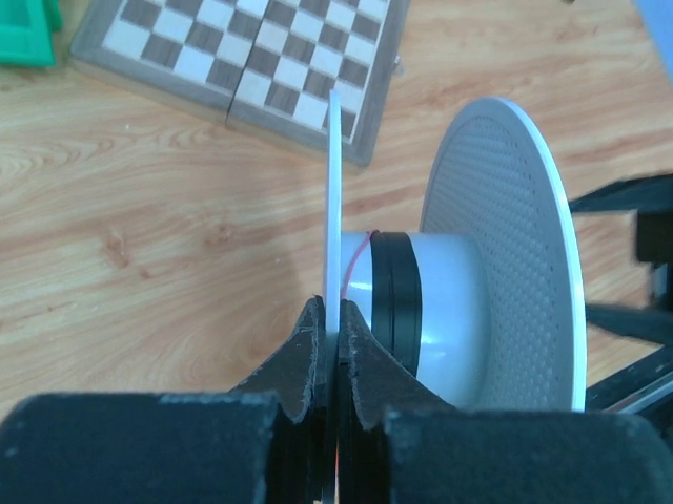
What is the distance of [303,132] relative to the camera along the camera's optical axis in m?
0.440

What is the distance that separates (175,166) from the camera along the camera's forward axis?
42.1 centimetres

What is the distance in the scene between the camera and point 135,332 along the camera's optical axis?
37.9cm

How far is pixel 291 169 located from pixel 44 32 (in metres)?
0.232

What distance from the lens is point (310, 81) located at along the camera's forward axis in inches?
17.91

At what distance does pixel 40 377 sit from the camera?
0.351m

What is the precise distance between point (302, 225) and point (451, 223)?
0.251 m

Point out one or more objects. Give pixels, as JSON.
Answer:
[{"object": "black cable", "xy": [399, 305]}, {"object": "thin red wire", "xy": [360, 248]}]

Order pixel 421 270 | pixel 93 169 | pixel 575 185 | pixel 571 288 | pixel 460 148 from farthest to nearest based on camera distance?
pixel 575 185, pixel 93 169, pixel 460 148, pixel 421 270, pixel 571 288

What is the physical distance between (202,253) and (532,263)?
32.8 centimetres

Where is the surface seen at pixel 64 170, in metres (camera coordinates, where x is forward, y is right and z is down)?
(0.392, -0.235, -0.071)

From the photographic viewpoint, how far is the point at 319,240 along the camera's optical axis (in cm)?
44.6

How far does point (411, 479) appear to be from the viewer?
32mm

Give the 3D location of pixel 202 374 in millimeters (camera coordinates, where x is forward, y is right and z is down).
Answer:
(386, -114, 104)

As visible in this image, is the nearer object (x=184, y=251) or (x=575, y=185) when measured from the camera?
(x=184, y=251)

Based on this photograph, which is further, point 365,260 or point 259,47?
point 259,47

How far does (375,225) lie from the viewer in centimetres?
46.8

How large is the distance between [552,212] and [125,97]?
1.357ft
